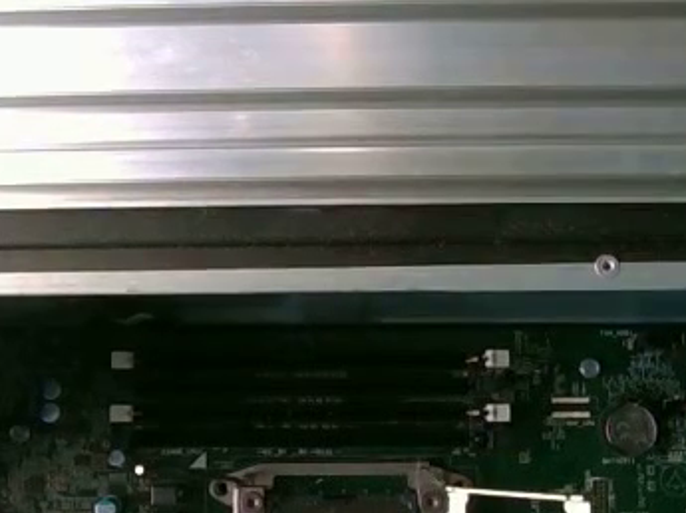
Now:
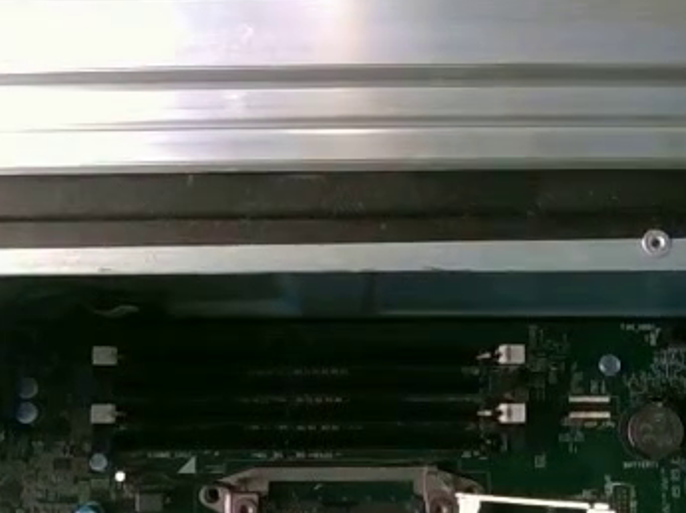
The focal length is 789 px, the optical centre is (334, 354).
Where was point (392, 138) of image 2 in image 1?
[388, 156]
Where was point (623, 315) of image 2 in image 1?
[601, 322]
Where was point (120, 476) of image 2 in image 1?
[139, 470]
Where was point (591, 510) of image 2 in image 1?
[568, 501]
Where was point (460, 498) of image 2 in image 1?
[450, 491]
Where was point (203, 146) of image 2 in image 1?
[213, 165]
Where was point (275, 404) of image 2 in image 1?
[279, 404]
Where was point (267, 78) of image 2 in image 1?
[272, 100]
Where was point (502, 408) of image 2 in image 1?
[488, 408]
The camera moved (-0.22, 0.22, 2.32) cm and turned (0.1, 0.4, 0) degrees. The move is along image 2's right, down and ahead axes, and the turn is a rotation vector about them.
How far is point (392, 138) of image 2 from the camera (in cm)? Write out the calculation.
Match in image 1: (388, 156)
Lens distortion: small
With the camera's turn undone = (388, 156) rotated by (-0.1, -0.4, 0) degrees = (382, 158)
Disparity in y = 158 - 138 = 20 px
Pixels from centre = 158 - 354 = -196 px
Depth = (focal length * move down - pixels from centre * move ahead) / disparity = (789 * 0.22 - (-196) * 2.32) / 20 = (173.58 - (-454.72)) / 20 = 628.3 / 20 = 31.4 cm
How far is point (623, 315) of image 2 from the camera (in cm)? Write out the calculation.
Match in image 1: (601, 322)
Lens distortion: small
With the camera's turn undone = (601, 322) rotated by (-0.1, -0.4, 0) degrees = (595, 323)
Disparity in x = 595 - 623 = -28 px
Pixels from centre = 595 - 334 = 261 px
Depth = (focal length * move right - pixels from centre * move ahead) / disparity = (789 * (-0.22) - 261 * 2.32) / (-28) = (-173.58 - 605.52) / (-28) = -779.1 / (-28) = 27.8 cm
